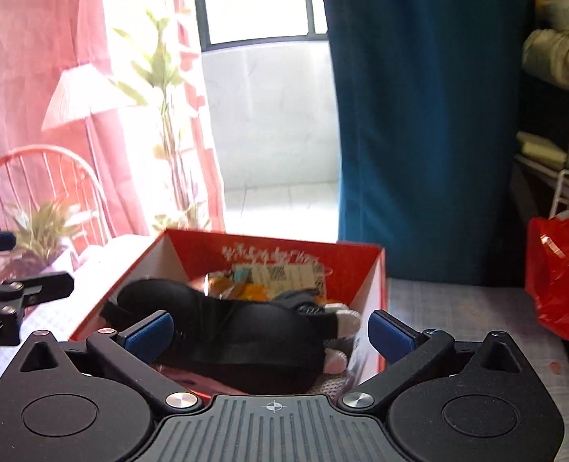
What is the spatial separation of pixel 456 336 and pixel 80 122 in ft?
2.684

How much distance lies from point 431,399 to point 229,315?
253mm

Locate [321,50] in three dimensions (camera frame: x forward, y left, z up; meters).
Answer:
(1.685, -0.249, 1.173)

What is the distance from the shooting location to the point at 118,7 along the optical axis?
0.512m

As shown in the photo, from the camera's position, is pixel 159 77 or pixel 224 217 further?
pixel 224 217

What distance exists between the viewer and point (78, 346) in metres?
0.071

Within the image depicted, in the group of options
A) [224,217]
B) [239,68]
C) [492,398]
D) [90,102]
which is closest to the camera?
[492,398]

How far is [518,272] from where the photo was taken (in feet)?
1.371

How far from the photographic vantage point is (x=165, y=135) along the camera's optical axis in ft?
2.630

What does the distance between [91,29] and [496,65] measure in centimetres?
77.3

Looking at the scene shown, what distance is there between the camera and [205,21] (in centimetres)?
163.9

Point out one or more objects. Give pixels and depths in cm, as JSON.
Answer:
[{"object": "red box", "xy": [379, 283], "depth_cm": 30.7}, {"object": "black eye mask", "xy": [241, 323], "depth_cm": 27.6}]

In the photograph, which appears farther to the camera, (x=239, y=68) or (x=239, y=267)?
(x=239, y=68)

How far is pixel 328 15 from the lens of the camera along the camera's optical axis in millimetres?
333

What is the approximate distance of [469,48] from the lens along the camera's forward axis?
0.263m

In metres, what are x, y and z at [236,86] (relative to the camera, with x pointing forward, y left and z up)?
(1.806, 0.308, 0.960)

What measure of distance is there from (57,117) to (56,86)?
6.9cm

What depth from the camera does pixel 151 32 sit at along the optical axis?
646 mm
